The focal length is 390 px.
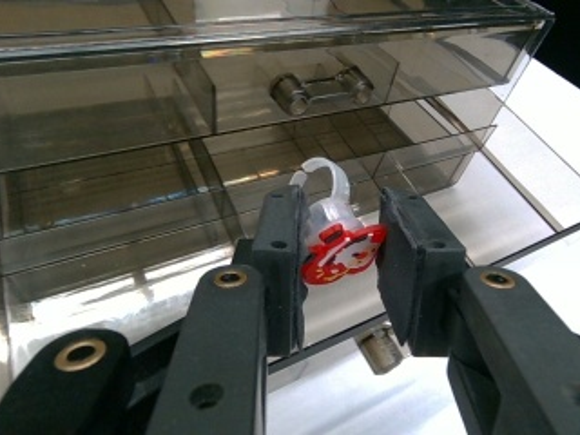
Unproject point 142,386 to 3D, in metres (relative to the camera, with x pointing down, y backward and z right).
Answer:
(0.028, -0.067, -0.025)

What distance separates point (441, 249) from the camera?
3.00 inches

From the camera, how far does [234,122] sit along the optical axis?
12.9 centimetres

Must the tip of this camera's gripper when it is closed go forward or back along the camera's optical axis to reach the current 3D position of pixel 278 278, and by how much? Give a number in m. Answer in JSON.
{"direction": "back", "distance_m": 0.032}

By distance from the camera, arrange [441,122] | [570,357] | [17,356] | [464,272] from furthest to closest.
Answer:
[441,122]
[17,356]
[464,272]
[570,357]

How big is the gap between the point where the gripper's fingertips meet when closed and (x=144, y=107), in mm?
66

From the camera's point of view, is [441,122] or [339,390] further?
[441,122]

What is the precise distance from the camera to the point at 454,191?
0.775ft

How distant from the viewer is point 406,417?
0.487 ft

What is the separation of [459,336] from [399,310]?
1.5cm

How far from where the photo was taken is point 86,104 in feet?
0.34

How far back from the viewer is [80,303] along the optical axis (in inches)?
6.35

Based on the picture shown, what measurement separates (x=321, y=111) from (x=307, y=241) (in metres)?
0.06

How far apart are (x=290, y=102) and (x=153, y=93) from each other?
4.0 centimetres

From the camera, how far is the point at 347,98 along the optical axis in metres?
0.13

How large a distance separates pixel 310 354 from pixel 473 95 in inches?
6.31

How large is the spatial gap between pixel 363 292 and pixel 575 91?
1.095ft

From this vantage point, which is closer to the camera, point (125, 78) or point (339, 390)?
point (125, 78)

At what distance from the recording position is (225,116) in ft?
0.41

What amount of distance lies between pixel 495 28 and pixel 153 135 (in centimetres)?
13.5

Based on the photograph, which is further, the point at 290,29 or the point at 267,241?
the point at 290,29

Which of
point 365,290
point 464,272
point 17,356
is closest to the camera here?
point 464,272

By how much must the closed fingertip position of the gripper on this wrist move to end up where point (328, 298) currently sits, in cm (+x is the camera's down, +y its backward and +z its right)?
(3.4, -6.5, 0.1)

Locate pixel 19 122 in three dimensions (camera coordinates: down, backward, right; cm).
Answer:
(-2.4, -10.2, -6.7)

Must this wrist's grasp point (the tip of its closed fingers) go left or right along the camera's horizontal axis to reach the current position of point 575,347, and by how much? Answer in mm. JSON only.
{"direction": "right", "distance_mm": 25}

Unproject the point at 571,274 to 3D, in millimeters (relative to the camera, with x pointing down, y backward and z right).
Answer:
(31, -206, 155)

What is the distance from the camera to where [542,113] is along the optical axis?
32.1cm
